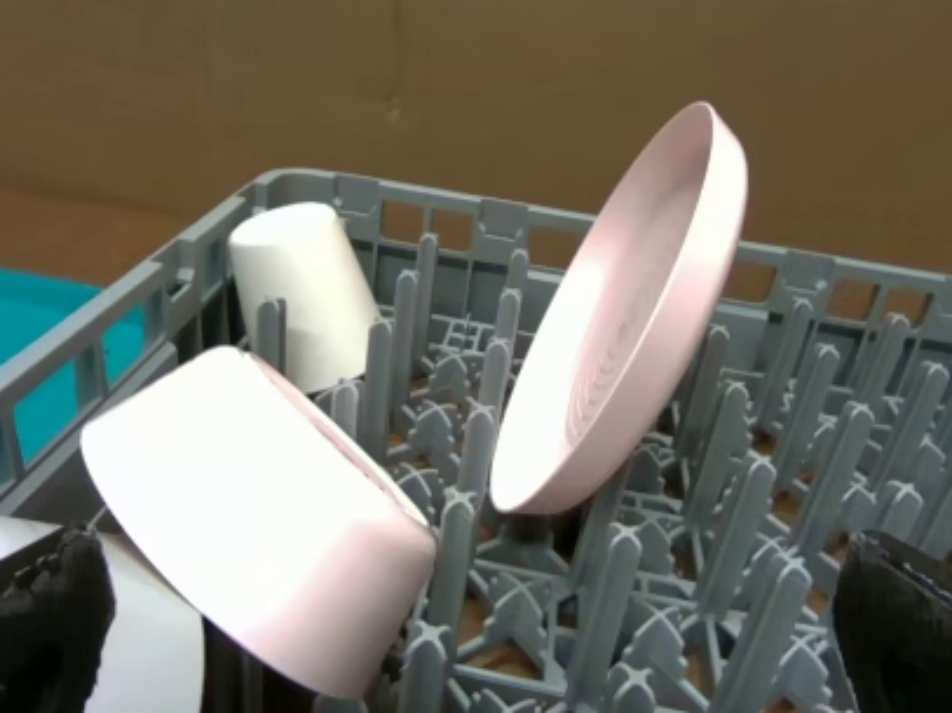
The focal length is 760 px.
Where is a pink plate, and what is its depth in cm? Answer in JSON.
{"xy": [646, 277], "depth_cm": 35.3}
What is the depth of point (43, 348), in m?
0.271
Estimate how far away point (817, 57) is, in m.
0.527
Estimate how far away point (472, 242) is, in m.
0.485
